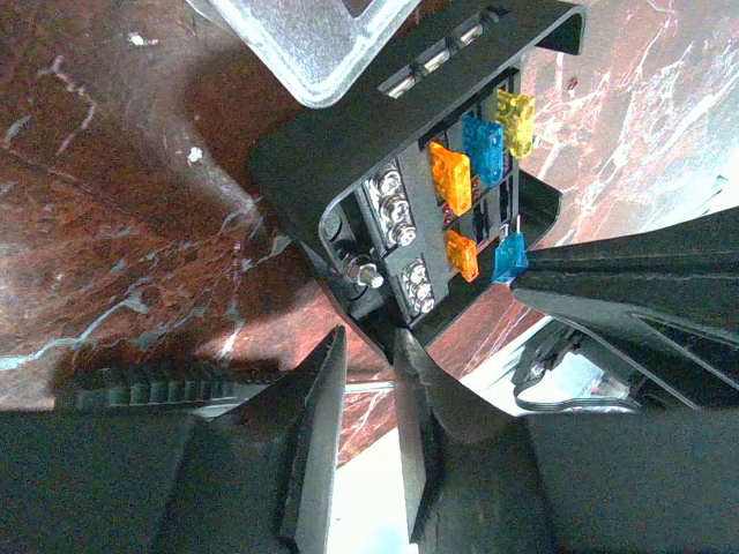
<question>Estimate the straight-line distance from the gripper tips to the blue fuse @ 483,135.</question>
<answer>0.074 metres</answer>
<question>What is the Euclidean distance from the gripper fingertips to the small yellow fuse @ 460,247?</question>
<answer>0.045 metres</answer>
